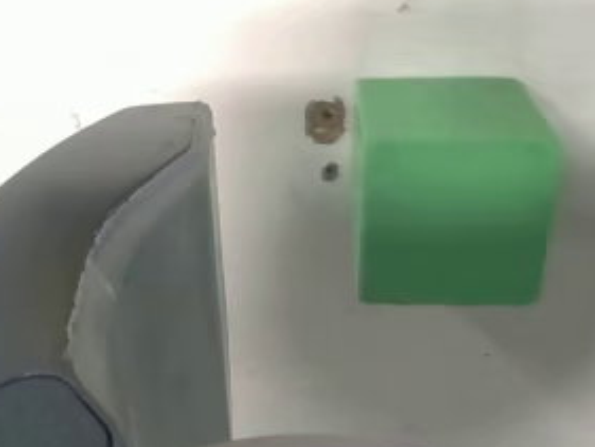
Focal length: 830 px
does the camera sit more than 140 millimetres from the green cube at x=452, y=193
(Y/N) Y
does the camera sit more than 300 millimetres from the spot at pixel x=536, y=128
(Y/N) N
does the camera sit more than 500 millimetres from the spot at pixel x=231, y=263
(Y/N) N
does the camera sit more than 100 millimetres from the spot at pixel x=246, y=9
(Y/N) Y
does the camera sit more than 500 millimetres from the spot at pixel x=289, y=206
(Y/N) N
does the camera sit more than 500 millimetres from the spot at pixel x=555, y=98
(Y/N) N
